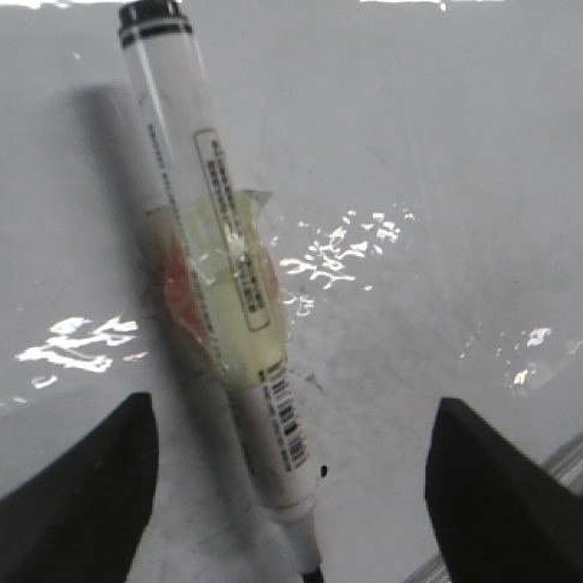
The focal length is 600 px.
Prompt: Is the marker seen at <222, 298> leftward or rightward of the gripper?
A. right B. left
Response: B

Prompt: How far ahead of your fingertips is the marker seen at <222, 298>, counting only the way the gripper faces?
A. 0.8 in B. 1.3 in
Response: A

